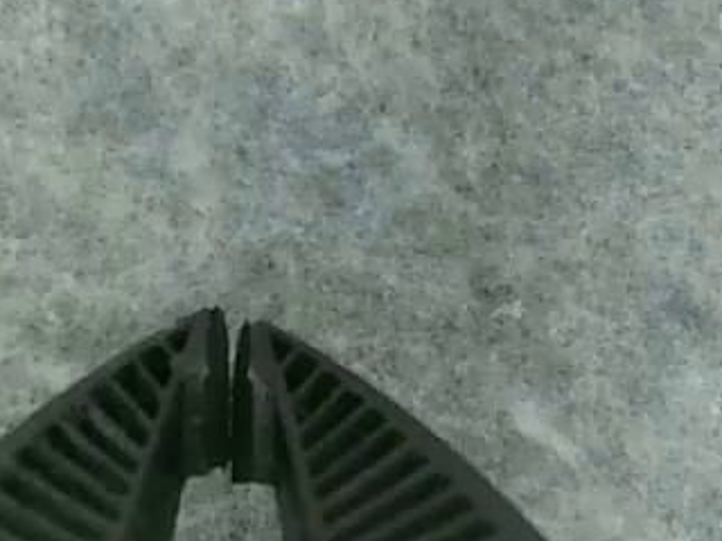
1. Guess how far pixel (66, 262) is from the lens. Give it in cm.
About 14.1 centimeters.
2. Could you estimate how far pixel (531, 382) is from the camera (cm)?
About 16.4 centimeters.
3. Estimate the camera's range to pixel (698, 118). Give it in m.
About 0.177 meters.
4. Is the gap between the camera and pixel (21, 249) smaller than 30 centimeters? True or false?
True.
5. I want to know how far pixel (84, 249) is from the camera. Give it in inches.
About 5.6 inches.
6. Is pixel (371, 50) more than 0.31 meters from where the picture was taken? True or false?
False.
